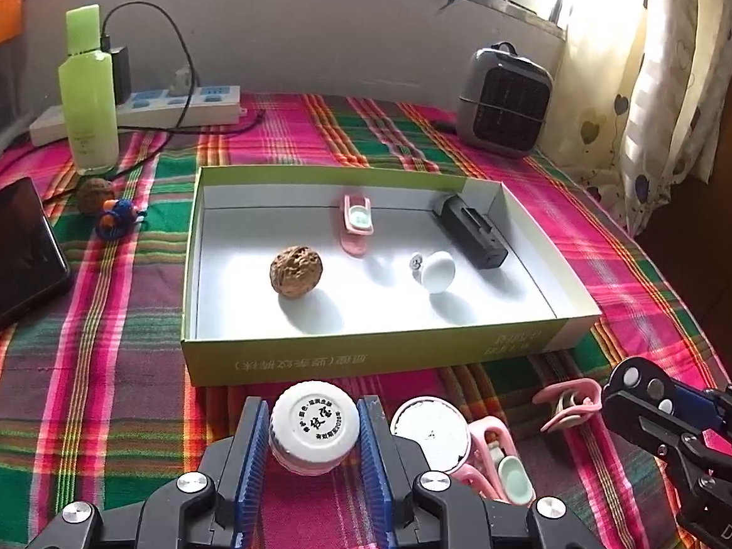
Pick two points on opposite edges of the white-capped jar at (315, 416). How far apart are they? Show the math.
Real size ≈ 2.9 cm
Edges: (312, 476), (317, 381)
Apparent size = √((317 − 312)² + (476 − 381)²) = 95 px
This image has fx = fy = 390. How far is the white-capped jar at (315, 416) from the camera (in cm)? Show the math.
Distance from the camera = focal length × real size / apparent size = 390 × 2.9 / 95 = 11.9 cm
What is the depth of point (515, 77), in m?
0.348
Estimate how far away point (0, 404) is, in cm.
15.0
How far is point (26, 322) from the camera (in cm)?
18.5
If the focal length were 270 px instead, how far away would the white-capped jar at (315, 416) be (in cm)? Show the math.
Distance from the camera = focal length × real size / apparent size = 270 × 2.9 / 95 = 8.2 cm
